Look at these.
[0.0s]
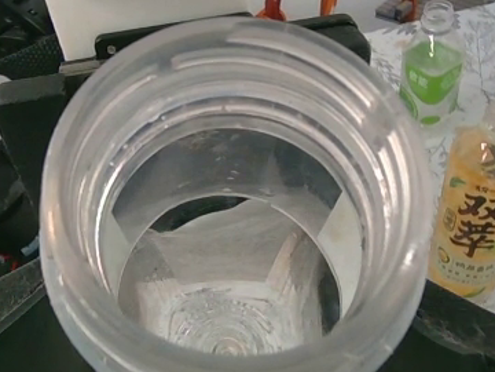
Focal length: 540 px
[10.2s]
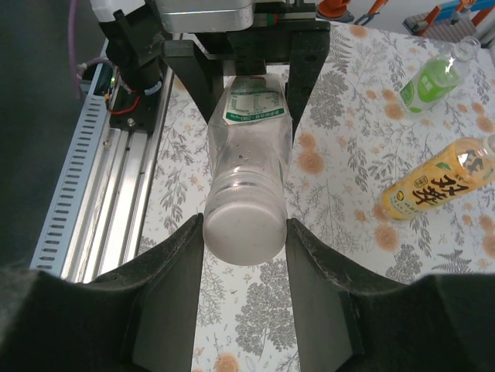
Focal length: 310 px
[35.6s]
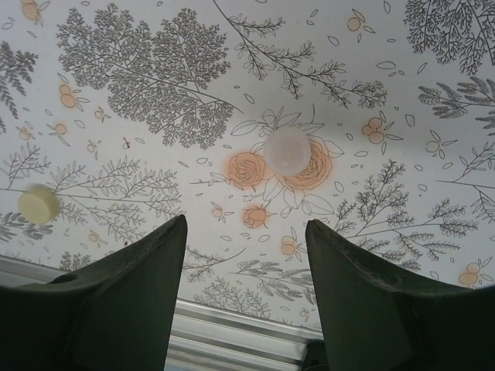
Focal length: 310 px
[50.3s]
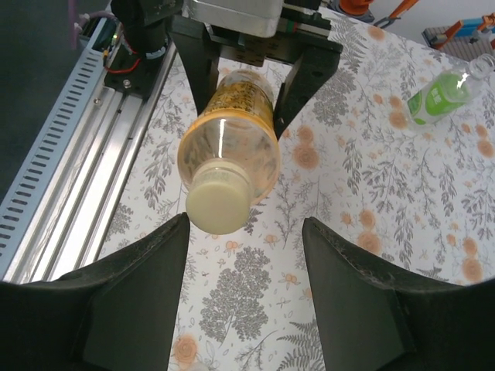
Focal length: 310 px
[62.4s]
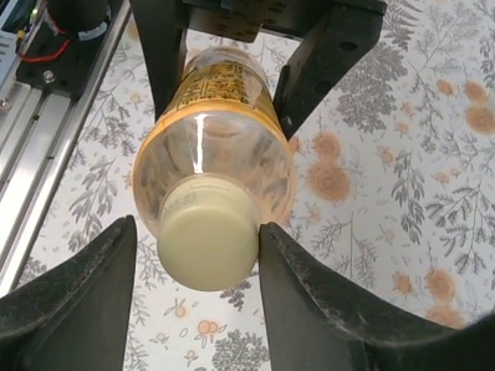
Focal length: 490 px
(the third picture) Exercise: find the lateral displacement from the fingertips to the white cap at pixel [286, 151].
27 mm to the right or so.

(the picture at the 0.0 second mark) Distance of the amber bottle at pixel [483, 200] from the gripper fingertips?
Approximately 315 mm.

